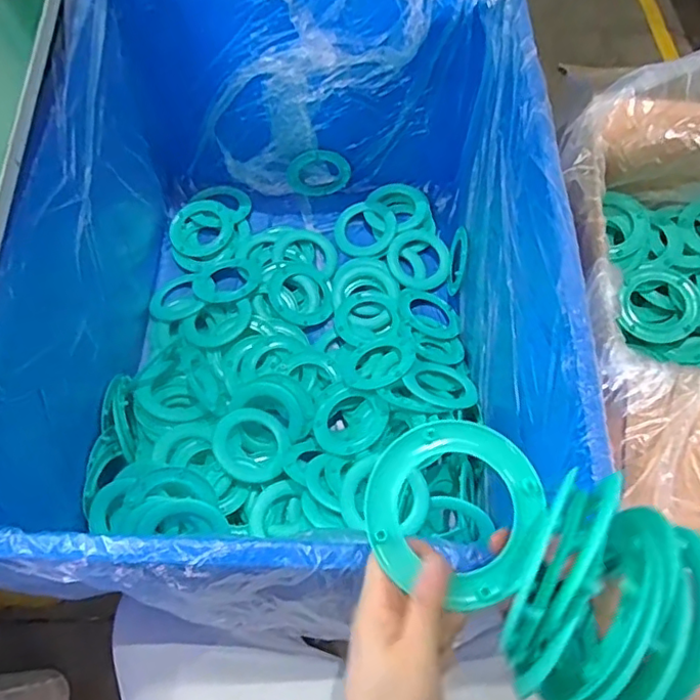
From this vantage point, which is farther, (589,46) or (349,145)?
(589,46)

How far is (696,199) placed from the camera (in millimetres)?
813

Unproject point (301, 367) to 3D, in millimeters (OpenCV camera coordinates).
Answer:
(-71, 26, 862)

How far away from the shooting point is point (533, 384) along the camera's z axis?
0.602 meters

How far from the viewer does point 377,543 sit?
0.346 metres

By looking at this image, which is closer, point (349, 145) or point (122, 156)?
point (122, 156)

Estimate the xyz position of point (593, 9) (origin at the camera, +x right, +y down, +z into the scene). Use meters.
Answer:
(0.755, -1.057, 1.832)

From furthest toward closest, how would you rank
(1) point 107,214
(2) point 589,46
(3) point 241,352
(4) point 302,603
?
(2) point 589,46 → (3) point 241,352 → (1) point 107,214 → (4) point 302,603

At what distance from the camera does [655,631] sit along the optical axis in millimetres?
279

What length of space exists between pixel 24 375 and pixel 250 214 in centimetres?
53.3

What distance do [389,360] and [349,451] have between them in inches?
5.80

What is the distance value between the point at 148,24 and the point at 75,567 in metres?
0.704

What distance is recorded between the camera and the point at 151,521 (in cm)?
69.8

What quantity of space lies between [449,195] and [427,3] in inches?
12.62

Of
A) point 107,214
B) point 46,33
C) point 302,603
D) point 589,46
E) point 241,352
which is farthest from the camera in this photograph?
point 589,46

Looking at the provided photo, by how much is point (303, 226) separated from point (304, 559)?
0.683 m

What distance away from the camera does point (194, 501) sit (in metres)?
0.698

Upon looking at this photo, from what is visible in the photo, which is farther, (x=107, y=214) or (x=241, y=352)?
(x=241, y=352)

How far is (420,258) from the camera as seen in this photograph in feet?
3.185

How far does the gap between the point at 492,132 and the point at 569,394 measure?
429 millimetres

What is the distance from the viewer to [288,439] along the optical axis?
81.2 centimetres

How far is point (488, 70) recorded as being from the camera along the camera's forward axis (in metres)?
0.790

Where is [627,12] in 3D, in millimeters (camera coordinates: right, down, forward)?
(863, -1047, 1830)
